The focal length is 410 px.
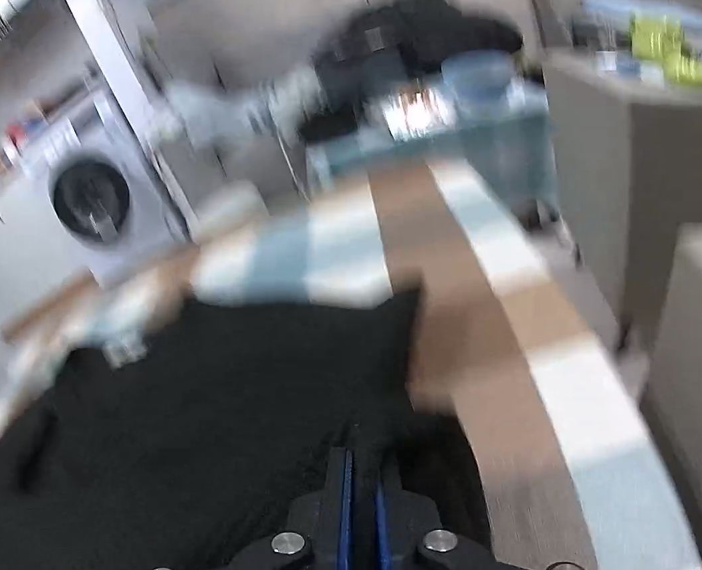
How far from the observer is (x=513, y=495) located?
0.147m

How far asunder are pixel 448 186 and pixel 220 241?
0.268m

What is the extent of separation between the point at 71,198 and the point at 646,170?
2.235 m

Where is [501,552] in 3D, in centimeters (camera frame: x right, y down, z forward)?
(6.2, 10.4, 12.9)

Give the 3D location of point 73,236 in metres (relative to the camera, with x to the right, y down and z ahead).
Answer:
(-1.413, -0.320, 1.745)

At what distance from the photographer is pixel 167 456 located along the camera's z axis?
0.668ft

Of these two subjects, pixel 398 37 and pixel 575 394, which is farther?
pixel 398 37

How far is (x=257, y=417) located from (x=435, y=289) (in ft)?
0.470

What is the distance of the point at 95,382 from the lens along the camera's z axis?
0.305 metres

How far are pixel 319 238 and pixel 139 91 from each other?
1.706 meters

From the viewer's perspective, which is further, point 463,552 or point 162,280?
point 162,280

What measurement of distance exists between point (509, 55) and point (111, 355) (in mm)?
1548

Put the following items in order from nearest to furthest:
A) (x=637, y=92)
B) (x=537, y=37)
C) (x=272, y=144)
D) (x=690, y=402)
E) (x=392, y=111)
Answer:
1. (x=690, y=402)
2. (x=637, y=92)
3. (x=392, y=111)
4. (x=272, y=144)
5. (x=537, y=37)

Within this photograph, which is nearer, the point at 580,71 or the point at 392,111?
the point at 580,71

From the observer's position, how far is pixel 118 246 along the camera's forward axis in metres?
1.882

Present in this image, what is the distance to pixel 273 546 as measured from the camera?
0.068 meters

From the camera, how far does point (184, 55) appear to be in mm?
1608

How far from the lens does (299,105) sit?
1.356 m

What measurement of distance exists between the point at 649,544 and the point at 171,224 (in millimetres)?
2060

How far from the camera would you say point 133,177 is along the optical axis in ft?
5.569

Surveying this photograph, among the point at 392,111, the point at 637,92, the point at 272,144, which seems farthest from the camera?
the point at 272,144

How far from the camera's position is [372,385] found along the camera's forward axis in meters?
0.197

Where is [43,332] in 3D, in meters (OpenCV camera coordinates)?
(-0.501, 0.050, 0.523)
